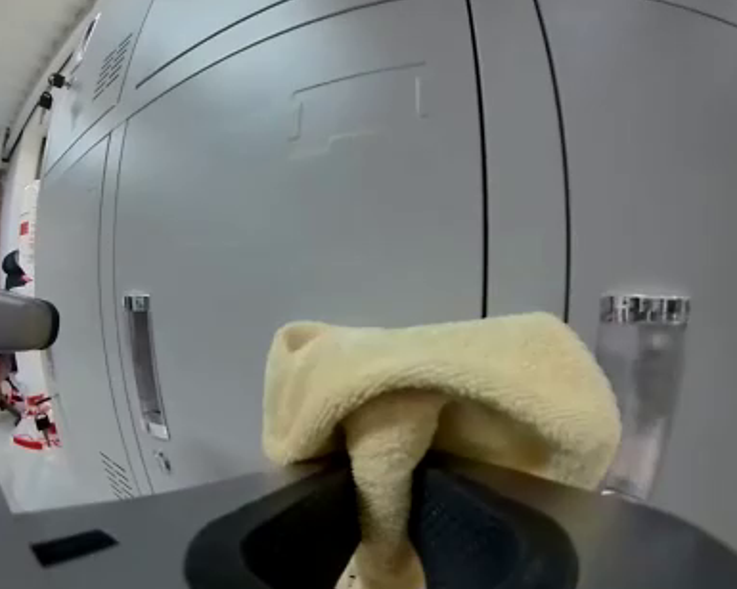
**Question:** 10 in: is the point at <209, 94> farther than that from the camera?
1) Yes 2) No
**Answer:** 2

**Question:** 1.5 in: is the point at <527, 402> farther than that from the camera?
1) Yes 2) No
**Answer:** 1

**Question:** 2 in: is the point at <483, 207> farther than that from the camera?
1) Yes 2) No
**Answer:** 1

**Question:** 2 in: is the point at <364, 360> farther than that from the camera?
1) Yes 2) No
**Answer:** 1

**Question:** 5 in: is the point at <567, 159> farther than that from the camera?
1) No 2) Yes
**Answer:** 1

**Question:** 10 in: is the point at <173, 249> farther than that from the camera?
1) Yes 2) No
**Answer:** 2

